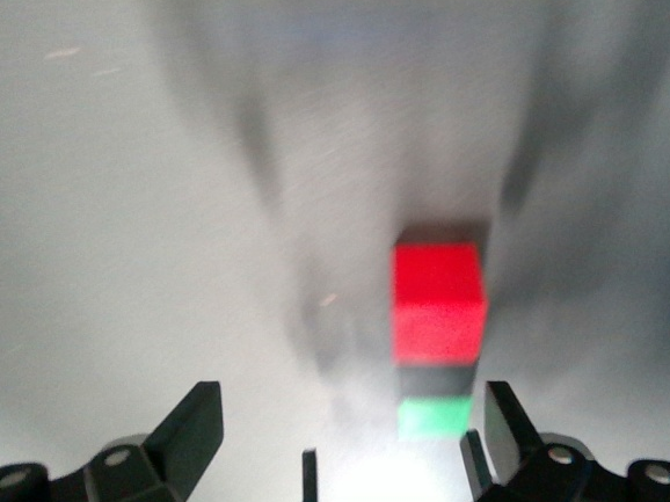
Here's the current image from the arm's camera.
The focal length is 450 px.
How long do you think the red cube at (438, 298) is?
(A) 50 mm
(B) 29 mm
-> (A)
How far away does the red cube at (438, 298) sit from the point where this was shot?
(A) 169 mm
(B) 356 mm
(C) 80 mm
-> (A)
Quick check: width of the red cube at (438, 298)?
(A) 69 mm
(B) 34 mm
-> (B)
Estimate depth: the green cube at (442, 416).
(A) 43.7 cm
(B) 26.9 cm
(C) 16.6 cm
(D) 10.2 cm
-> (B)
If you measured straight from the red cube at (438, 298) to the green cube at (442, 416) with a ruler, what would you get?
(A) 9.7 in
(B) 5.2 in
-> (B)
